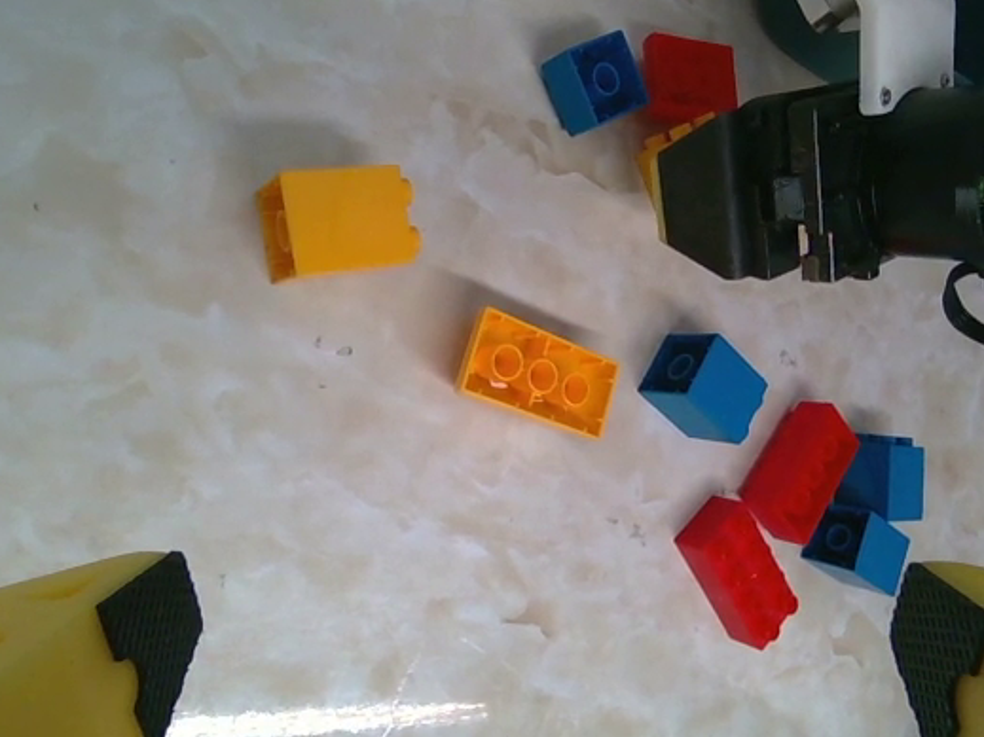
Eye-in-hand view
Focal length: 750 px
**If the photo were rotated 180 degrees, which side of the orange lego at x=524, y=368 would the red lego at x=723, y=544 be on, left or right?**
left

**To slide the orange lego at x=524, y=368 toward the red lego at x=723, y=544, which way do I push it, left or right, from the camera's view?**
right

